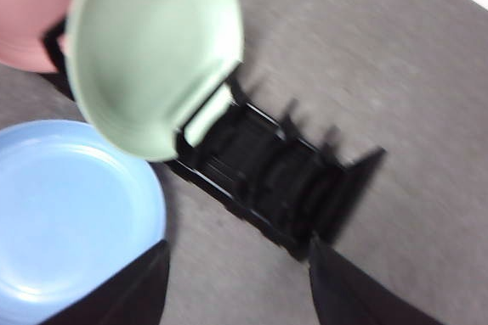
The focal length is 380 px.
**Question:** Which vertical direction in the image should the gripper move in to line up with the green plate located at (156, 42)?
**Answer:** Up

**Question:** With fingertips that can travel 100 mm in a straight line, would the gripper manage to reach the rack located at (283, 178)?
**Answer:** No

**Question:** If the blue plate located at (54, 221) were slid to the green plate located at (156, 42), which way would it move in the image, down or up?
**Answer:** Up

